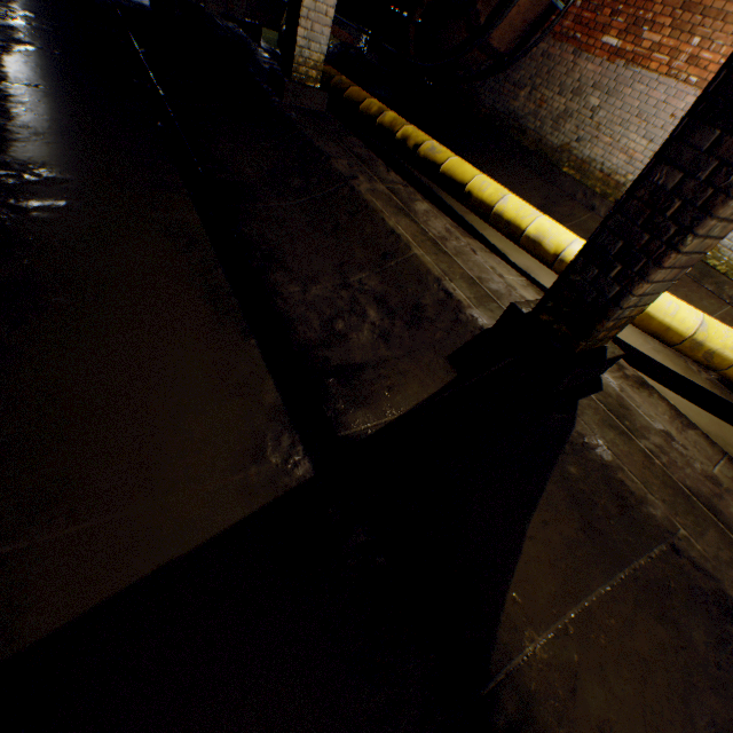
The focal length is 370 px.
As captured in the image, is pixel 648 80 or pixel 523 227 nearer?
pixel 523 227

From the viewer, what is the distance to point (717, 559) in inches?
73.0

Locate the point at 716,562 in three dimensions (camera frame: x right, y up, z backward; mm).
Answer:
(1754, -984, -1837)

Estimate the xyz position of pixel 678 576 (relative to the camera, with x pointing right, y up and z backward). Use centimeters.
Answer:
(152, -103, -179)

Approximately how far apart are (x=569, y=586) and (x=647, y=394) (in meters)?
2.47

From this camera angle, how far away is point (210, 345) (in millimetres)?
2355

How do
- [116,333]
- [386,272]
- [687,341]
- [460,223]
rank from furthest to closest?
[460,223] > [687,341] > [386,272] > [116,333]

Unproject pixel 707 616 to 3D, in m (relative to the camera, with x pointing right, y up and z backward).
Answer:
(1.58, -1.16, -1.70)

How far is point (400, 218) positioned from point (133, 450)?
291cm

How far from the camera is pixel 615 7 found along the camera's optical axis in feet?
19.1

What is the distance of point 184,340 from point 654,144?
7387 millimetres

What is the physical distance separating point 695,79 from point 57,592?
337 inches

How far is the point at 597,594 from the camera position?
1778 millimetres

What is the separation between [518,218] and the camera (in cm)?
426

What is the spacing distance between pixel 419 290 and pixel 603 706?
8.22 feet

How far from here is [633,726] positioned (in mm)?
1500

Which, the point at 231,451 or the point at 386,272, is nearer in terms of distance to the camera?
the point at 231,451

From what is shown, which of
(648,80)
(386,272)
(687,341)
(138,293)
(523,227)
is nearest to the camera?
(138,293)

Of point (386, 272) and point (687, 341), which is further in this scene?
point (687, 341)

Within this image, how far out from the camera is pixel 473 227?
5039 millimetres

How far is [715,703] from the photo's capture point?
1.56m

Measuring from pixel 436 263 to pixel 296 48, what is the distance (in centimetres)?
376

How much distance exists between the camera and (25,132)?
332 centimetres
